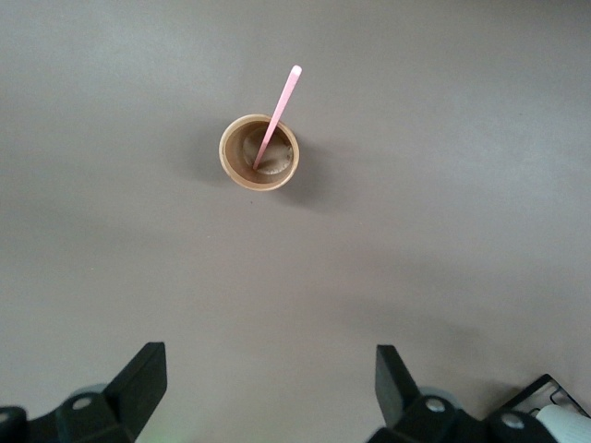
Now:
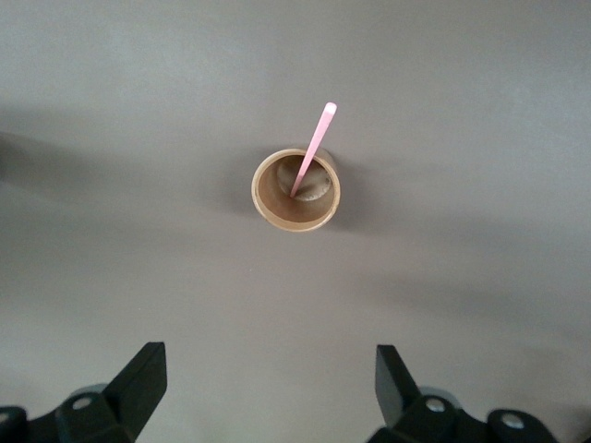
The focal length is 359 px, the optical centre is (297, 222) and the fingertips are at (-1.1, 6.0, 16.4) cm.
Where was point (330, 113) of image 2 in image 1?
[295, 74]
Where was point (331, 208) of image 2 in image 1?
[289, 171]
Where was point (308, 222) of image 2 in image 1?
[268, 184]
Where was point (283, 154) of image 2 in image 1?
[250, 118]
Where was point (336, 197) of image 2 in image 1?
[295, 162]
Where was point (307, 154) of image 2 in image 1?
[272, 120]
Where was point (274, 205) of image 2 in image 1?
[238, 168]
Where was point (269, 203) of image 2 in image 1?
[233, 165]
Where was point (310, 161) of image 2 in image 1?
[274, 128]
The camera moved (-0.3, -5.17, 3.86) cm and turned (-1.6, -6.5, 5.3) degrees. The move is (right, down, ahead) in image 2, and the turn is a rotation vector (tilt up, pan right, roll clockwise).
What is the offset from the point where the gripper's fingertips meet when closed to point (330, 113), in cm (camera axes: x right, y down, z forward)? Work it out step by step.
In image 1: (295, 74)
Lens distortion: small
Without the rotation = (295, 74) rotated by (1.6, 6.5, -5.3) degrees = (322, 61)
Shift in y = 61 − 113 = -52 px
Pixels from centre = 61 − 222 = -161 px
Depth = (focal length × move down − pixels from centre × move ahead) / shift = (359 × (-5.17) − (-161) × 3.86) / (-52) = (-1856.03 − (-621.46)) / (-52) = -1234.57 / (-52) = 23.7 cm
Right of the camera = (x − centre x) × depth / focal length = (330 − 297) × 23.7 / 359 = 2.2 cm
Down from the camera = (y − centre y) × depth / focal length = (113 − 222) × 23.7 / 359 = -7.2 cm
From the fingertips = (right, down, depth) − fingertips = (2.2, -7.2, 23.7) − (-1.1, 6.0, 16.4) = (3.3, -13.2, 7.3) cm
Between the fingers? no
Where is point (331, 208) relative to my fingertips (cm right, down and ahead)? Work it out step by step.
In image 1: (289, 171)
Lens distortion: small
Without the rotation = (289, 171) rotated by (1.6, 6.5, -5.3) degrees = (325, 160)
Shift in y = 160 − 208 = -48 px
Pixels from centre = 160 − 222 = -62 px
Depth = (focal length × move down − pixels from centre × move ahead) / shift = (359 × (-5.17) − (-62) × 3.86) / (-48) = (-1856.03 − (-239.32)) / (-48) = -1616.71 / (-48) = 33.7 cm
Right of the camera = (x − centre x) × depth / focal length = (331 − 297) × 33.7 / 359 = 3.2 cm
Down from the camera = (y − centre y) × depth / focal length = (208 − 222) × 33.7 / 359 = -1.3 cm
From the fingertips = (right, down, depth) − fingertips = (3.2, -1.3, 33.7) − (-1.1, 6.0, 16.4) = (4.3, -7.3, 17.3) cm
Between the fingers? no
